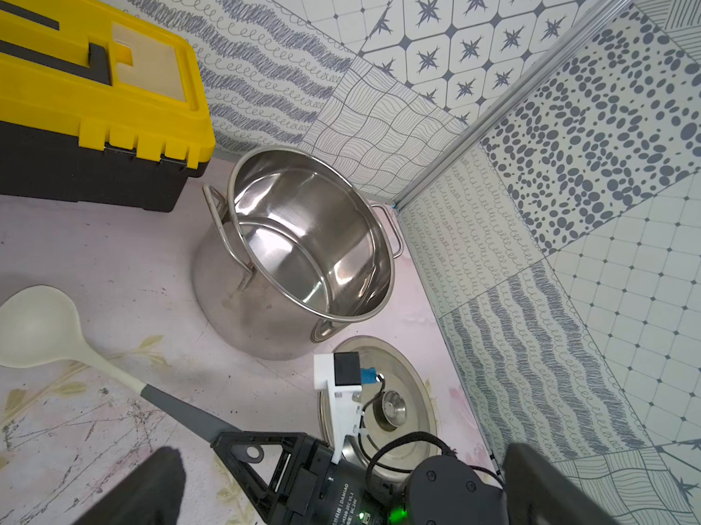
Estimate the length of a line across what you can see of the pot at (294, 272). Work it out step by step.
Physical size ≈ 29.7 cm
Opposite edges: (197, 299), (366, 202)
Size in the image = sqrt((366 - 197)^2 + (299 - 202)^2) = 195 px
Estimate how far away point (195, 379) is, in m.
0.433
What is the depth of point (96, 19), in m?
0.375
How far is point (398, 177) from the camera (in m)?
0.931
